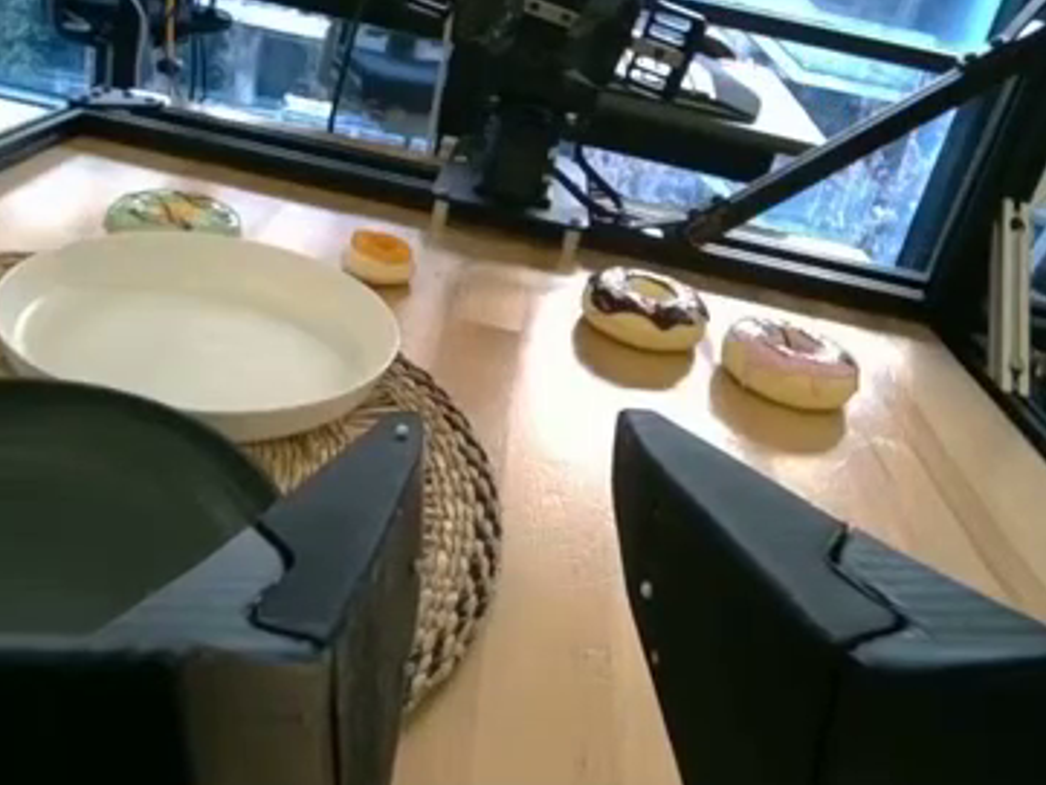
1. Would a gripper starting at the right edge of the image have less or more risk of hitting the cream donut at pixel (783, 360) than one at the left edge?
more
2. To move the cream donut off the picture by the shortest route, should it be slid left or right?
right
